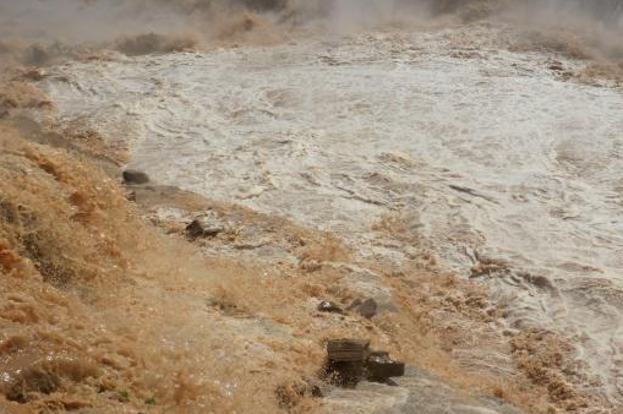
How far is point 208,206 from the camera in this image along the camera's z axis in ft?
32.4

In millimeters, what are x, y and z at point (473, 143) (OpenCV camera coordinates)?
(2310, -901, 11330)

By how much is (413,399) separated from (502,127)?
6.90 m

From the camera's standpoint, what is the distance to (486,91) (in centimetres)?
1322

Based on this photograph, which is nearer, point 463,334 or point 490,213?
point 463,334

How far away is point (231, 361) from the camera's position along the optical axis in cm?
589

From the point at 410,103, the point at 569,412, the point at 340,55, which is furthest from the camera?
the point at 340,55

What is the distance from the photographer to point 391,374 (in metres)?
6.03

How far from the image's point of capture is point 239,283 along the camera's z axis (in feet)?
25.5

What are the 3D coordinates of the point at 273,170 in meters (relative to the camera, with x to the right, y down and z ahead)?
(-0.51, -0.50, 11.00)

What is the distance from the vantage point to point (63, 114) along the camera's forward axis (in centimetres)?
1348

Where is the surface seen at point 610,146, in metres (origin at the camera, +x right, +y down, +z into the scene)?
(4.11, -0.83, 10.81)

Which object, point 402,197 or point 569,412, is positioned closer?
point 569,412

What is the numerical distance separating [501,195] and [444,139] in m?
1.95

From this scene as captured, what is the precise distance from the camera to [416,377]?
611 centimetres

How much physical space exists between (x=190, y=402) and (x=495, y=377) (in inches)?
112

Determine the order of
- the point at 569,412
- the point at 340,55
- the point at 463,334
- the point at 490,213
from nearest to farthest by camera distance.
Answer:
1. the point at 569,412
2. the point at 463,334
3. the point at 490,213
4. the point at 340,55

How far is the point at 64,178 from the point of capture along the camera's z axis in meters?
8.41

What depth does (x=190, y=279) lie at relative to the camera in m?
7.68

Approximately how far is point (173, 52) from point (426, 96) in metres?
6.35

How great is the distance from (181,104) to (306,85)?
2.23 m

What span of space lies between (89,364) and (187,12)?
53.9 ft

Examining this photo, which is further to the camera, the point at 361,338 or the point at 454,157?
the point at 454,157
